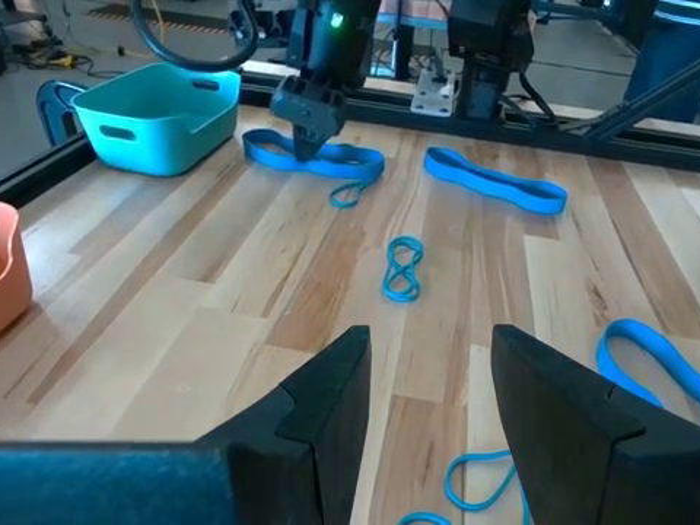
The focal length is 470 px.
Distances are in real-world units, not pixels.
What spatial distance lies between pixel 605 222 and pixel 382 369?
0.284 metres

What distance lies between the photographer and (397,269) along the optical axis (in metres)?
0.353

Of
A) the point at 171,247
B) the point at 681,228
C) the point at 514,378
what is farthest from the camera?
the point at 681,228

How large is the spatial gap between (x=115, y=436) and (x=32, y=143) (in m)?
2.658

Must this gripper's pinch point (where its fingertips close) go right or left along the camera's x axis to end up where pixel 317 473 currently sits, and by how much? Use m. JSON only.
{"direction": "left", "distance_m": 0.024}

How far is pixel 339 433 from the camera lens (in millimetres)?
70

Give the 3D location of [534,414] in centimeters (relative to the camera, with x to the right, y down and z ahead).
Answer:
(3.2, 2.6, 7.9)

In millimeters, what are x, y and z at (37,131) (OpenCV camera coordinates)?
(-1560, -654, 2507)

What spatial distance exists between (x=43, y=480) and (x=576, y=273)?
1.249 ft

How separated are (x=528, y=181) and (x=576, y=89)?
3242 mm

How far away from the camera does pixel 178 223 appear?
0.392m

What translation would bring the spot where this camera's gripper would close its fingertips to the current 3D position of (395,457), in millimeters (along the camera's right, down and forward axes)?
(3, 78, 127)

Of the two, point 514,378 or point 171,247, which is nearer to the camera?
point 514,378

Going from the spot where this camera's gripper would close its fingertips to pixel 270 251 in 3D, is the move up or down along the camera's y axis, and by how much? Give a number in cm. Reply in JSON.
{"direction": "up", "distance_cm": 2.8}

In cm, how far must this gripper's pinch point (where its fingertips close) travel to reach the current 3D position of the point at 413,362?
18.2

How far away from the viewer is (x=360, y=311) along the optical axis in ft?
1.044

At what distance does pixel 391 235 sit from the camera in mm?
392

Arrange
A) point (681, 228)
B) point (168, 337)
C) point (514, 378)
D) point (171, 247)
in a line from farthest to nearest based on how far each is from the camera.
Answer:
point (681, 228), point (171, 247), point (168, 337), point (514, 378)

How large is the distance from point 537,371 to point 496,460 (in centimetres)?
18.0

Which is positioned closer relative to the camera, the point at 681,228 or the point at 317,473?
the point at 317,473

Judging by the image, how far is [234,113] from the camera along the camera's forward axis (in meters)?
0.510

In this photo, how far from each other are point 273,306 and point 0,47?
146.63 inches

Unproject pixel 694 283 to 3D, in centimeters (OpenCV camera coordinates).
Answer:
(27.8, 1.7, 35.4)

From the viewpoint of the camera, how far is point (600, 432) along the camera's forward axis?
0.194 ft

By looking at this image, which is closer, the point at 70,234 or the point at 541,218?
the point at 70,234

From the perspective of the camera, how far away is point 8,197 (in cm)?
39.0

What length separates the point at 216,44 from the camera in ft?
11.987
